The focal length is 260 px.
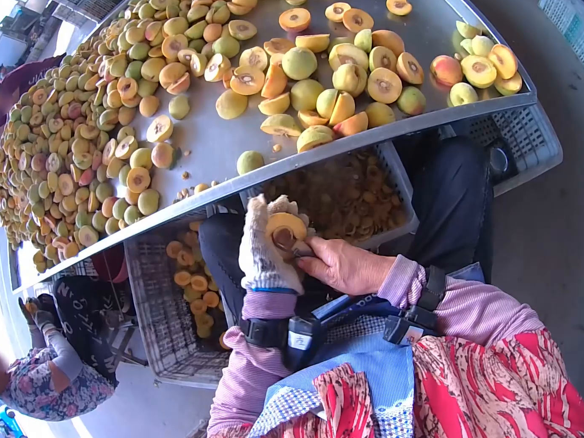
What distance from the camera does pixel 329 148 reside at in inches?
14.63

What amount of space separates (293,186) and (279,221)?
0.352 m

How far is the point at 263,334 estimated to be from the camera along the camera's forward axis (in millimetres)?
284

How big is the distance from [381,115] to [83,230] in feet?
2.474

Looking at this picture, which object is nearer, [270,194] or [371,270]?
[371,270]

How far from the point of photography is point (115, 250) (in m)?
0.832

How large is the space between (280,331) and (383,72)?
41.6 centimetres

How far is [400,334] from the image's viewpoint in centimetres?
24.3

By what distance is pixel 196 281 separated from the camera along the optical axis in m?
0.826

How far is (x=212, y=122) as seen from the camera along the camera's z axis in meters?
0.501

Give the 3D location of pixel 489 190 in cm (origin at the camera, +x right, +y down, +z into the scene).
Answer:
(31.4, -4.9, 32.1)

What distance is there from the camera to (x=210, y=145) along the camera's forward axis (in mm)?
492

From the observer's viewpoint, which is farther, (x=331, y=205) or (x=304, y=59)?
(x=331, y=205)

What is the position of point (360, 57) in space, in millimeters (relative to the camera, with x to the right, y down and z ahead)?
(123, -277, 372)

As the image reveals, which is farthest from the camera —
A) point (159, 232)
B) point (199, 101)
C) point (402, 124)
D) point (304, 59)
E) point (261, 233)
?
point (159, 232)

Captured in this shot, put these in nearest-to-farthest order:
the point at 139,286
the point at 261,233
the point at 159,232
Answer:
the point at 261,233
the point at 139,286
the point at 159,232

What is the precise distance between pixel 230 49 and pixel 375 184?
0.460 meters

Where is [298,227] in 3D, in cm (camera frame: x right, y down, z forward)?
(0.8, 1.1, 33.9)

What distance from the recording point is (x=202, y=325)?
85.6 cm

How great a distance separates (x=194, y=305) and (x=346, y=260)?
0.736m

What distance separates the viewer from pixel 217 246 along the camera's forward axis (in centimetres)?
41.5

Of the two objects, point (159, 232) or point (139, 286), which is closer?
point (139, 286)

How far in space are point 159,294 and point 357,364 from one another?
0.764 metres
